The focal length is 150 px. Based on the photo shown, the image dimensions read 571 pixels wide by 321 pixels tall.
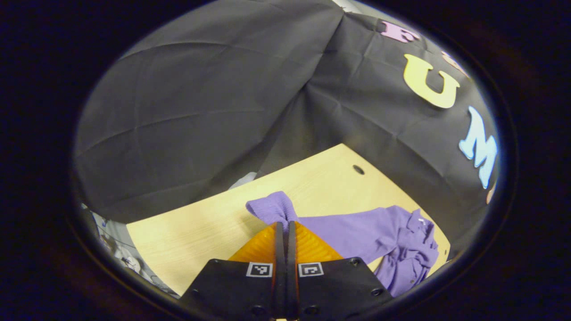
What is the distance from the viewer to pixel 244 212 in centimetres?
21.9

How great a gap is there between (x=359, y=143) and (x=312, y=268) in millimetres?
763

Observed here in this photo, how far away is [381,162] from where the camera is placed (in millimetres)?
610

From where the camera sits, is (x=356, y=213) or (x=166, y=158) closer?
(x=356, y=213)

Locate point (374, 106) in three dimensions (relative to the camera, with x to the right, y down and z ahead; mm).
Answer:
(465, -339, 584)

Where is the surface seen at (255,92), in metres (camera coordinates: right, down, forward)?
(-0.161, -0.440, 0.674)

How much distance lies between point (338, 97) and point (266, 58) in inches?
19.21

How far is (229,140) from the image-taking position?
2.536 feet

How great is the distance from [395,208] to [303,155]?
0.752 meters

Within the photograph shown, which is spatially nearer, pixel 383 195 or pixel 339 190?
pixel 339 190

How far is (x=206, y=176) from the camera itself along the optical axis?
81.1cm

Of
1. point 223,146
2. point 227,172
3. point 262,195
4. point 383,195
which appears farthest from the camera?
point 227,172

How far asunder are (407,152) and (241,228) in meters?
0.738

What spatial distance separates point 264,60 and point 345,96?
20.03 inches

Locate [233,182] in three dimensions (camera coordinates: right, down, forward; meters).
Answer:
(-0.399, 0.162, 1.027)

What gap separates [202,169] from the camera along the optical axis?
0.754 metres

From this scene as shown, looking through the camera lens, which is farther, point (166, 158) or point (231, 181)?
point (231, 181)

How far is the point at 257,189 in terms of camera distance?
271mm

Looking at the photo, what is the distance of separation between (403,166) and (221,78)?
0.974 meters

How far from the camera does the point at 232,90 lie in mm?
580

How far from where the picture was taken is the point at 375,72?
51.7 cm

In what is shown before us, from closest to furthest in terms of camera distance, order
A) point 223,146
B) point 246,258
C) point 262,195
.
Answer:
1. point 246,258
2. point 262,195
3. point 223,146

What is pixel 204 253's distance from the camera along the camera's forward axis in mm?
134
